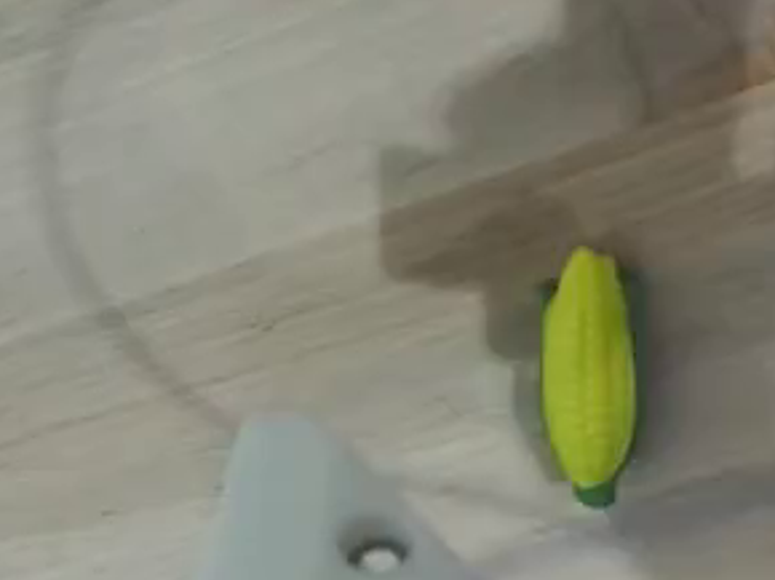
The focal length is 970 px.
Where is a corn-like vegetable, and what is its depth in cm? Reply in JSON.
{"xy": [586, 364], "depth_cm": 33.7}
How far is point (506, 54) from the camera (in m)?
0.342
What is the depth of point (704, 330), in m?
0.359
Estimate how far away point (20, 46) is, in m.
0.348
